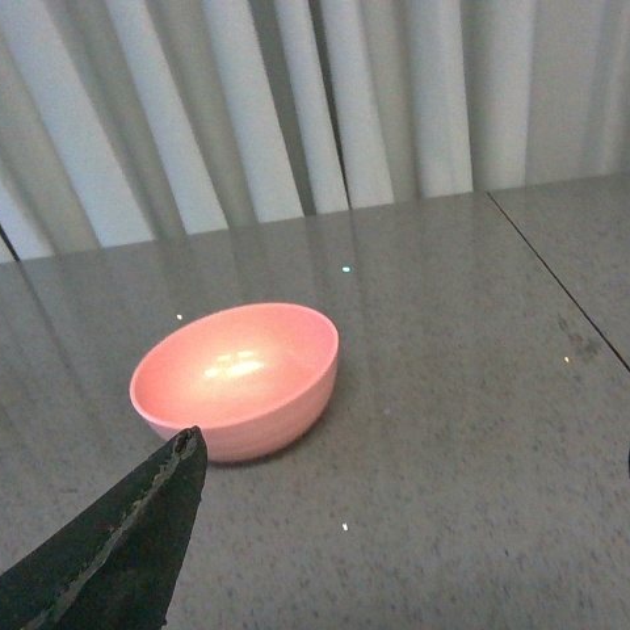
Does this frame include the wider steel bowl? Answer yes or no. No.
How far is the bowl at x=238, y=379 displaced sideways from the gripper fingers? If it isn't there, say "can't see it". Left by 0.100 m.
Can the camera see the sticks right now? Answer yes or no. No.
